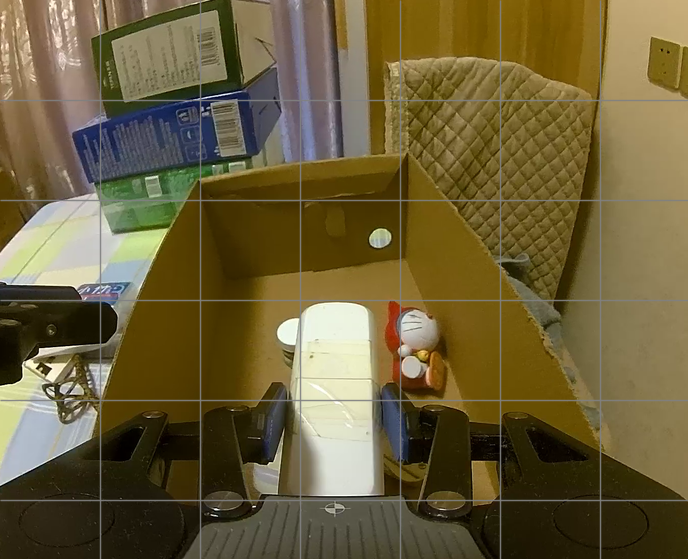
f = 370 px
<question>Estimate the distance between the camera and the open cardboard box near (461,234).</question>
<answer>25.2 cm</answer>
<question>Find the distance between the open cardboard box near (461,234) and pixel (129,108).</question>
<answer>44.6 cm</answer>
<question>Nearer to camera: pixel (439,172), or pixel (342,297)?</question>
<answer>pixel (342,297)</answer>
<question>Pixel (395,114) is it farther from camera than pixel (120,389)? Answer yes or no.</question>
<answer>yes</answer>
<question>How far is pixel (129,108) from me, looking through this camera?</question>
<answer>41.1 cm</answer>
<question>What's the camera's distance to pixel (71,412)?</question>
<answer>28.0 cm</answer>
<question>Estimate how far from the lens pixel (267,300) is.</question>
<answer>39.0 cm</answer>
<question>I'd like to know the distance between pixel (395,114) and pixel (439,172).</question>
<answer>12.9 cm</answer>
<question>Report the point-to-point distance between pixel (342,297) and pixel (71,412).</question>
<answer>30.3 cm</answer>
